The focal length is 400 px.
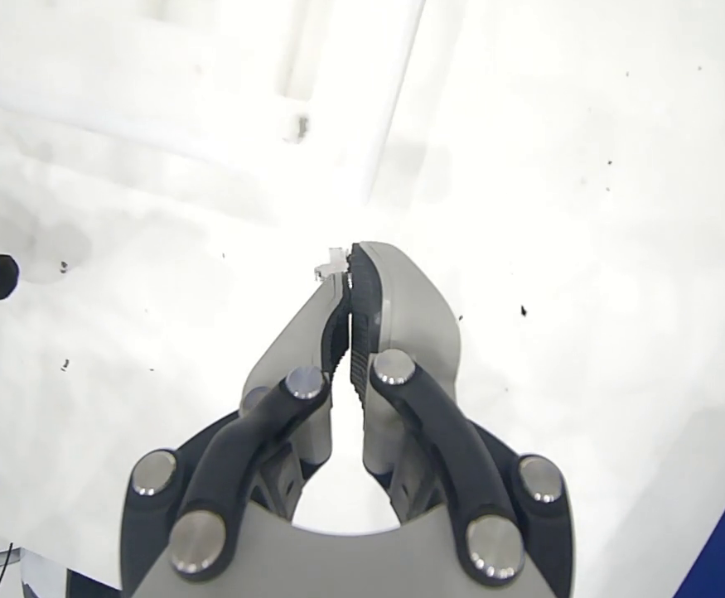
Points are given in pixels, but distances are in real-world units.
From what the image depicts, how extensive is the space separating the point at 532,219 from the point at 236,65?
21.5cm

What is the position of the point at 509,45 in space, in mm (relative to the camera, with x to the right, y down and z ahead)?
(94, -163, 236)

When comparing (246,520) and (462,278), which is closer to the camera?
(246,520)

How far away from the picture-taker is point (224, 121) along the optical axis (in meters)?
0.231

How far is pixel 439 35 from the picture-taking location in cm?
23.8

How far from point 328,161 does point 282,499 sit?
192 mm

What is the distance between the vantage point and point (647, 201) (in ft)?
0.827

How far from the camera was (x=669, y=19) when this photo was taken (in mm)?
223

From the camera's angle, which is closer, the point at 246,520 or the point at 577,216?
the point at 246,520

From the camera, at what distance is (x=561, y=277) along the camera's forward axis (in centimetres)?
27.0

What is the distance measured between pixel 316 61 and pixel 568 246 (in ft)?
0.670

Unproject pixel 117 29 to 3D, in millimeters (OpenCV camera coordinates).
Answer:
(-155, -169, 225)

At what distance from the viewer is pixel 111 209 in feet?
0.930

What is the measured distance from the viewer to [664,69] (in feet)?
0.758

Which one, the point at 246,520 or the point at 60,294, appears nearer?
the point at 246,520

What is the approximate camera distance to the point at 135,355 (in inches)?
12.18

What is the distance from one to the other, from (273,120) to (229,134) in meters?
0.028
